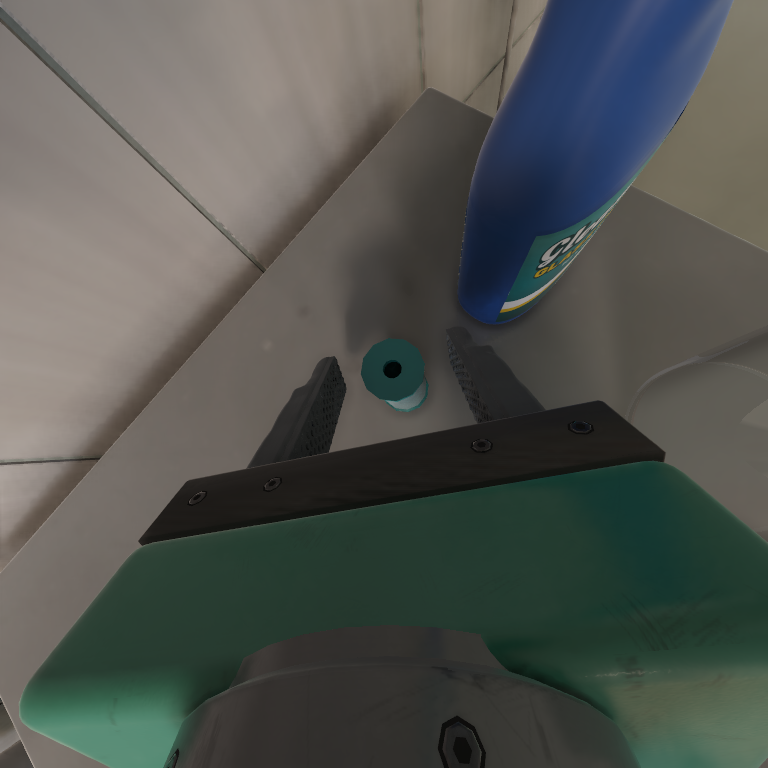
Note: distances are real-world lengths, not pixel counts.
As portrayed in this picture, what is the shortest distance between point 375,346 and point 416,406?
66 mm

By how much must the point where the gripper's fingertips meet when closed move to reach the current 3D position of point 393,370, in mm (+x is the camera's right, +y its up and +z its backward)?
(-1, -7, 23)

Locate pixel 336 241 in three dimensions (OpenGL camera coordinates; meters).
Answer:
(-0.039, 0.118, -0.250)

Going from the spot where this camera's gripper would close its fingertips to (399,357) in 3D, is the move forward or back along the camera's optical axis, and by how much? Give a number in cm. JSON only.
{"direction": "back", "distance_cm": 2.7}

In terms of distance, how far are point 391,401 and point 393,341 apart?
3.4 cm

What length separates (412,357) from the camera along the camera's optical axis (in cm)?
15.7

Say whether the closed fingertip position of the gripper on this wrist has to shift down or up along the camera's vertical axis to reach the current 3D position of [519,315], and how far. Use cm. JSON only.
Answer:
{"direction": "up", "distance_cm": 3.2}

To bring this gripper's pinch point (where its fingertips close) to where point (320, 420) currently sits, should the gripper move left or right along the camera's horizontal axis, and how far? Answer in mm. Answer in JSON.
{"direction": "left", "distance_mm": 34}

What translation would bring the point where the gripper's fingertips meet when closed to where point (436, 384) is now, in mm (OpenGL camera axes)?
(31, -15, -29)

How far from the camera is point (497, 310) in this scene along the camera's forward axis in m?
0.186

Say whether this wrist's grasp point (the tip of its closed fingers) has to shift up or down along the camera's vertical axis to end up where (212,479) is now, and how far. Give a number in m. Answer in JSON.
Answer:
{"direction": "down", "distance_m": 0.040}

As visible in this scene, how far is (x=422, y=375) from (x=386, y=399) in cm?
2.2

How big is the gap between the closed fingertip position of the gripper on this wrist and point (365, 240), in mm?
120

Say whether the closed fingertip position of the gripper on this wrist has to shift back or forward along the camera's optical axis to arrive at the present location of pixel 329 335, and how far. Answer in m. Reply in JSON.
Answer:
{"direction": "forward", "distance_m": 0.051}

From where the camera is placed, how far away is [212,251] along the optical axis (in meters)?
0.247

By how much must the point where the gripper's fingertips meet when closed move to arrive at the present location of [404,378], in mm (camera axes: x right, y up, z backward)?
(5, -12, 29)

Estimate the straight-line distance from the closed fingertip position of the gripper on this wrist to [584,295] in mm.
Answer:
141

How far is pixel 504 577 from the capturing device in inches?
1.65

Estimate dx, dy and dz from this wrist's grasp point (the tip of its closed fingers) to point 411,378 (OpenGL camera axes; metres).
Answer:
(0.008, -0.012, 0.030)

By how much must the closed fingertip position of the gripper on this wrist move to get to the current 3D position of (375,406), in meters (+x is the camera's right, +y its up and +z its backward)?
(-0.012, -0.031, -0.034)
